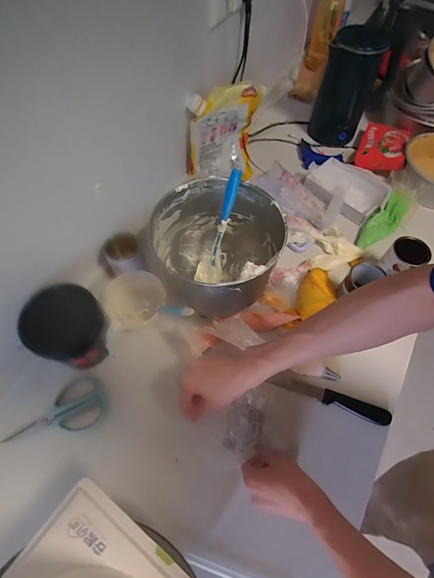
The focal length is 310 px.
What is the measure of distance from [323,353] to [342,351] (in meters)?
0.023

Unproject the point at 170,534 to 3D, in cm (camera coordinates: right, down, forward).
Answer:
(-7.2, 38.2, 48.2)

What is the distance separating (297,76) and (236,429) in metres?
1.153

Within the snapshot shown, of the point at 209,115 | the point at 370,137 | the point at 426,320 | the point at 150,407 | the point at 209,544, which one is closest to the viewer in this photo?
the point at 426,320

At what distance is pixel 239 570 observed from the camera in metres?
0.462

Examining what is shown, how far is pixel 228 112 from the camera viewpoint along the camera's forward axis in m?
0.707

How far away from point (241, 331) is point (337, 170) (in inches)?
22.58

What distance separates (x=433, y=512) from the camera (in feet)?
1.497

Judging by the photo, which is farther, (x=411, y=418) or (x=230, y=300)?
(x=411, y=418)

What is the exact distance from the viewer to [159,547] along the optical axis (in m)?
0.376

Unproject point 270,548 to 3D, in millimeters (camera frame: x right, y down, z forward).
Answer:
(82, 403, 481)

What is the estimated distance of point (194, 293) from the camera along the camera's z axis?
1.799ft

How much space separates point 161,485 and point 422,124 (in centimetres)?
112.6

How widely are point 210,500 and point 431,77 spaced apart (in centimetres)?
114.3

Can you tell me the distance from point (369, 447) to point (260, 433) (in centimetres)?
21.4

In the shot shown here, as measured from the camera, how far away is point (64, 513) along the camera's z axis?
38.0cm

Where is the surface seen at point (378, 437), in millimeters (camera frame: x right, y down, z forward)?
(294, 271, 565)

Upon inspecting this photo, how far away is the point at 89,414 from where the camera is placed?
56.5 centimetres

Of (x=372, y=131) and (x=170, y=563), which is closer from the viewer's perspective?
(x=170, y=563)

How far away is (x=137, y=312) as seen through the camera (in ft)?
2.118

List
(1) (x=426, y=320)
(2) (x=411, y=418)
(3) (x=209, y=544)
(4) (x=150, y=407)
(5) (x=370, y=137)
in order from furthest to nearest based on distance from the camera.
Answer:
(2) (x=411, y=418), (5) (x=370, y=137), (4) (x=150, y=407), (3) (x=209, y=544), (1) (x=426, y=320)

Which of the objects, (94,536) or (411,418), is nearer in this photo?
(94,536)

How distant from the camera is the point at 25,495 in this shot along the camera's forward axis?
503 millimetres
